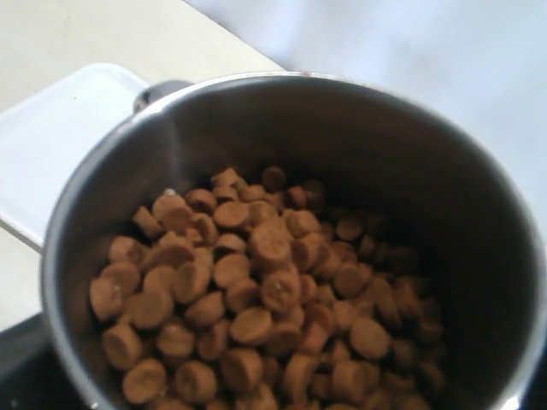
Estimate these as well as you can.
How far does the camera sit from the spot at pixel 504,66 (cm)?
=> 43.8 centimetres
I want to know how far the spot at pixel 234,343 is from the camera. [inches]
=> 2.9 inches
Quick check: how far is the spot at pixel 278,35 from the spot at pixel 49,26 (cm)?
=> 26.3 centimetres
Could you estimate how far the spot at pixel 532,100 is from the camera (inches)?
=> 17.5 inches
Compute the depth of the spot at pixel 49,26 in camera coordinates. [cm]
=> 45.8 centimetres
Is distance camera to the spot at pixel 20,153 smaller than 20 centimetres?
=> nope
